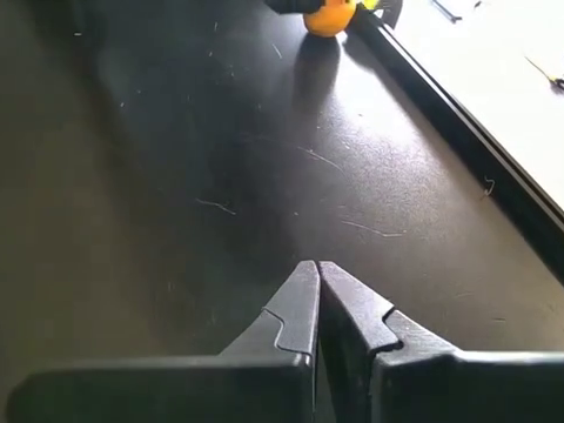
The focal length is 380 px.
**the spot at pixel (17, 266) further than 10cm from cam
(A) Yes (B) No**
(A) Yes

**Estimate how far from the lens the spot at pixel (373, 348) is.
(A) 6cm (B) 11cm (C) 2cm (D) 3cm**
(A) 6cm

**Roughly how far is the spot at pixel (17, 266) from the spot at pixel (522, 160) in the actual scene?
(A) 210cm (B) 81cm (C) 51cm (D) 131cm**
(A) 210cm

**distance from camera to the spot at pixel (557, 40)?
(A) 132cm (B) 286cm (C) 194cm**
(B) 286cm

**Any idea how far the spot at pixel (373, 348) is from the spot at pixel (22, 357)?
(A) 20cm (B) 8cm (C) 32cm (D) 13cm**
(A) 20cm

**Which is at less depth: the spot at pixel (153, 162) or the spot at pixel (522, 160)?
(A) the spot at pixel (522, 160) (B) the spot at pixel (153, 162)**
(B) the spot at pixel (153, 162)

